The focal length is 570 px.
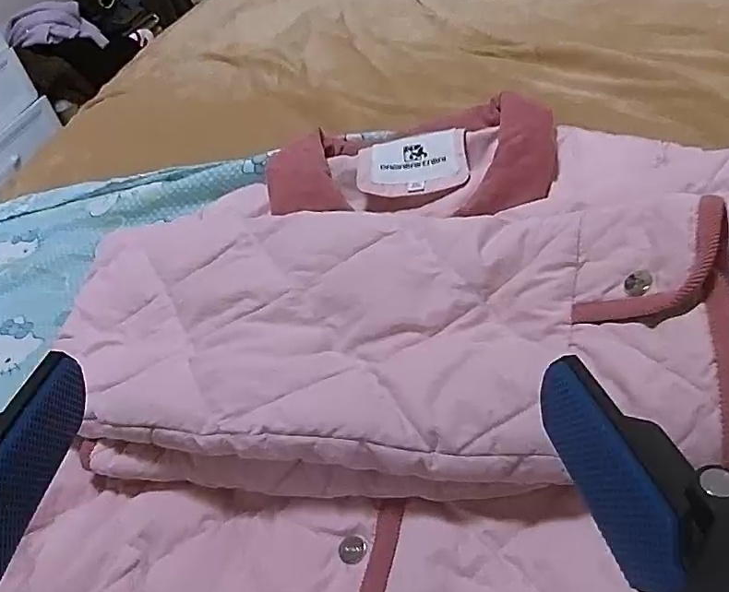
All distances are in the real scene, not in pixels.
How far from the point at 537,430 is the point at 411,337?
3.33 inches

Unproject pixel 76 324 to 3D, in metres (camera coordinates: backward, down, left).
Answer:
(-0.371, 0.026, 0.205)

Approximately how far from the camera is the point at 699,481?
0.236ft

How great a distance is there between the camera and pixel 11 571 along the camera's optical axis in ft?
0.89

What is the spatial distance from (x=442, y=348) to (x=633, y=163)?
214 millimetres

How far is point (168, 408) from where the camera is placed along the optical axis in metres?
0.28

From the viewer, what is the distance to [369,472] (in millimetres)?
256

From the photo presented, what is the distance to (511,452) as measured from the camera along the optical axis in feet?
0.73

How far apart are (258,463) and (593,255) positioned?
194 mm

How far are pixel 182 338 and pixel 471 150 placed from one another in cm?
25.6

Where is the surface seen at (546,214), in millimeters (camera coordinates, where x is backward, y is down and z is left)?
(-323, -46, -109)

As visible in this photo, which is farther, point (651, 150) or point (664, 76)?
point (664, 76)

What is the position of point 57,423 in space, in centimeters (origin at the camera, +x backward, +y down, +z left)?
(-9.7, 2.7, 5.8)

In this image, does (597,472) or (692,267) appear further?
(692,267)

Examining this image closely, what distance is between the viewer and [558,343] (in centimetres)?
24.3

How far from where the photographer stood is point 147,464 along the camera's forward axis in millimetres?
297

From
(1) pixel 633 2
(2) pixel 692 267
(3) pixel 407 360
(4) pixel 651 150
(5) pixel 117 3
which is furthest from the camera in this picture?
(5) pixel 117 3

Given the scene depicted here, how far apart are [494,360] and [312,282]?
0.12m

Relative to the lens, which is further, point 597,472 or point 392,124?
point 392,124

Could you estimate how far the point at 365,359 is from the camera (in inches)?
10.81

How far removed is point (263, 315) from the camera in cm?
31.4

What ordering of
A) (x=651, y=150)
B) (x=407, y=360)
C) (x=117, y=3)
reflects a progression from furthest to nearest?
1. (x=117, y=3)
2. (x=651, y=150)
3. (x=407, y=360)

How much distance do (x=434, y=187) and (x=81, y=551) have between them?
0.34 metres
